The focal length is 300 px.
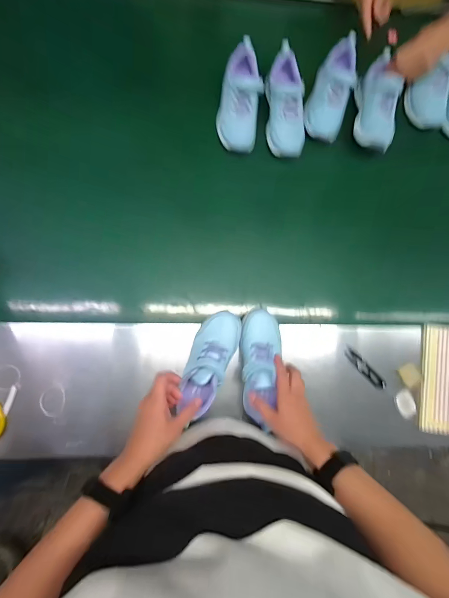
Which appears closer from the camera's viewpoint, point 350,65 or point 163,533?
point 163,533

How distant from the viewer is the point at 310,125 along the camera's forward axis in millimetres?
667

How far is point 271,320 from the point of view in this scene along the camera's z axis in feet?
1.866

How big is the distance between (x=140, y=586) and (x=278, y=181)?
85.8 cm

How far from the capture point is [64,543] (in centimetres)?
32.4

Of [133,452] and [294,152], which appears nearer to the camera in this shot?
[133,452]

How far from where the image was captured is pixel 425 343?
0.632 metres

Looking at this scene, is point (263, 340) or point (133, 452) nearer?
point (133, 452)

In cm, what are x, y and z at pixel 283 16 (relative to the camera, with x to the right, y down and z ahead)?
(14.3, -68.9, 72.7)

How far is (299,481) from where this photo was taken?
0.346 metres

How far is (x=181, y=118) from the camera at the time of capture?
77.2cm

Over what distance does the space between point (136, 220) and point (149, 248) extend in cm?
8.2

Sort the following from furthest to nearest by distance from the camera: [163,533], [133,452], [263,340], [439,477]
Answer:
[439,477] → [263,340] → [133,452] → [163,533]

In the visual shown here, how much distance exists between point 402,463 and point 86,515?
148.2 centimetres

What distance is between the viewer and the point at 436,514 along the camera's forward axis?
1340 mm

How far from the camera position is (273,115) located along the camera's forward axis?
25.41 inches

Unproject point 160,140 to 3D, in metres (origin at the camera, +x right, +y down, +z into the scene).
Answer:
(-0.165, -0.409, 0.770)

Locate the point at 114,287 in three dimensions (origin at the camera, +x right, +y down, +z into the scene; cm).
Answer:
(-28.7, -2.9, 77.6)

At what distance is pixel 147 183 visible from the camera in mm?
785

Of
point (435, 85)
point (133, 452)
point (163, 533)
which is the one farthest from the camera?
point (435, 85)

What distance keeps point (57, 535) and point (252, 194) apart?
826 mm

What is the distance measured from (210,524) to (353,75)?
85.2 cm

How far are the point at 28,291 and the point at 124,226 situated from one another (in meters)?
0.271
